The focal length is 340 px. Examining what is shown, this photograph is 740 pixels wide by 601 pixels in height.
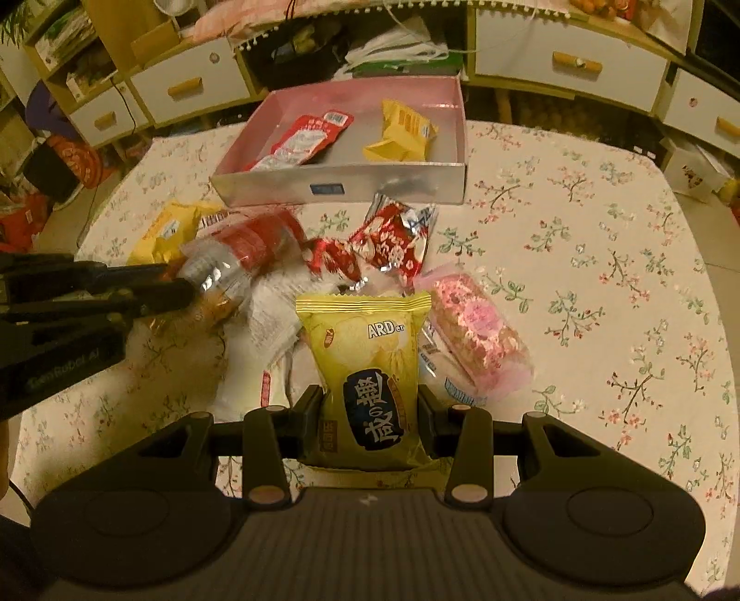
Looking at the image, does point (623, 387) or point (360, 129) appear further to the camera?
point (360, 129)

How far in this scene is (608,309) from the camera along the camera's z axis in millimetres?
229

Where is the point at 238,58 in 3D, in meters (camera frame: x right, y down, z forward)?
(-0.314, -0.625, 0.625)

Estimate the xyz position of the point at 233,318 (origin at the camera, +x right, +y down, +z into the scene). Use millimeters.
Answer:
(-113, 3, 276)

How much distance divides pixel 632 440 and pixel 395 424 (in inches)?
7.70

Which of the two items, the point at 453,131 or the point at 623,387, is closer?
the point at 623,387

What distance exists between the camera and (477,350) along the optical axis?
20.6 centimetres

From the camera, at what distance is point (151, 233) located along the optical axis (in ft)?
0.921

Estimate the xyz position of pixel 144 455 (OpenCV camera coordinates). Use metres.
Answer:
(-0.051, 0.032, 0.062)

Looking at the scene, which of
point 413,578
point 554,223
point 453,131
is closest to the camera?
point 413,578

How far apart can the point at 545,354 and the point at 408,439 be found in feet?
0.496

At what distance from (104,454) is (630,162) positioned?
659mm

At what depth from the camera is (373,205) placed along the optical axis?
29.5 cm

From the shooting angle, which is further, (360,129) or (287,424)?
(360,129)

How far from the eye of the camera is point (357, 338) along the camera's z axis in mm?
136

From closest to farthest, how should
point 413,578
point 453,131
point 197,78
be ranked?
point 413,578 → point 453,131 → point 197,78

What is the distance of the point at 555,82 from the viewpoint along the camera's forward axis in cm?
56.1

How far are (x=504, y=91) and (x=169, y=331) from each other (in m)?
0.846

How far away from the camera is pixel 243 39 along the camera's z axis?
22.52 inches

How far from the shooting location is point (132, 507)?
0.044m

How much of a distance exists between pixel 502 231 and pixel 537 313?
0.269 ft

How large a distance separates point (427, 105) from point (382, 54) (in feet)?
1.269

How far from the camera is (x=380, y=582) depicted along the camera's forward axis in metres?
0.037
